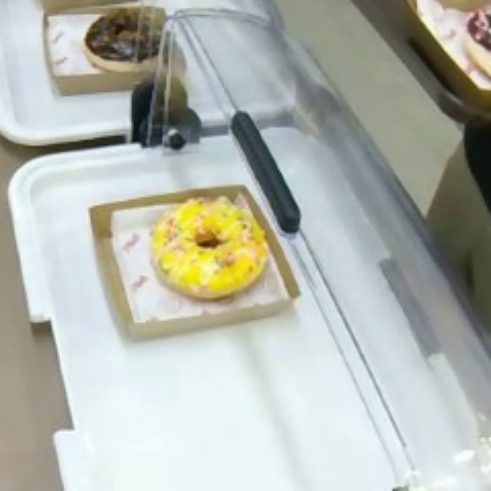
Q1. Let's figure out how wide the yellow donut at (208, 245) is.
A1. 93 millimetres

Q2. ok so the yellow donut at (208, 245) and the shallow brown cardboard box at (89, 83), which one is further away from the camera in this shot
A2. the shallow brown cardboard box

